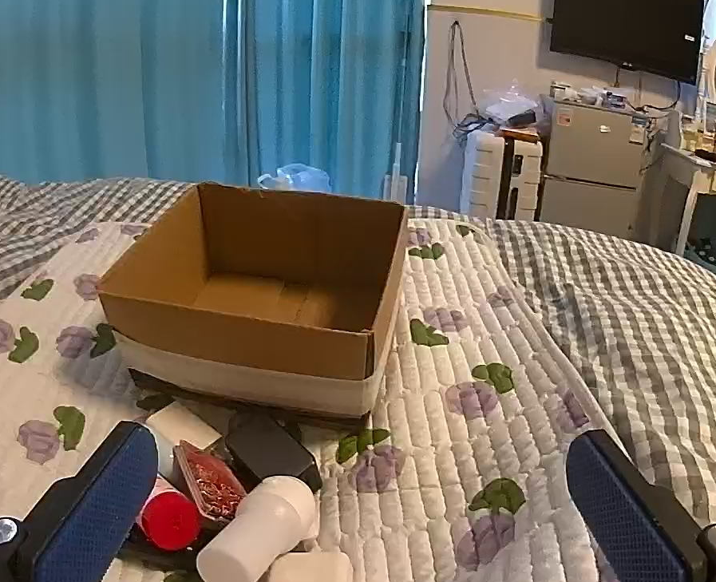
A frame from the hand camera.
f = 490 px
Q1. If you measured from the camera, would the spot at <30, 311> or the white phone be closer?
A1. No white phone visible.

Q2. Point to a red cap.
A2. <168, 520>

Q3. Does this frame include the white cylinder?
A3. Yes.

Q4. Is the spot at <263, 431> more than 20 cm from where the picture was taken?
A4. Yes.

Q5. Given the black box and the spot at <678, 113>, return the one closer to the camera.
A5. The black box.

